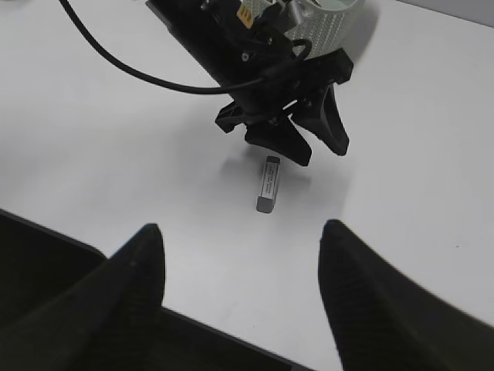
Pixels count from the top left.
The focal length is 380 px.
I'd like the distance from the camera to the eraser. About 37.7 cm.
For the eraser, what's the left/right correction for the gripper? Right: 2.6 cm.
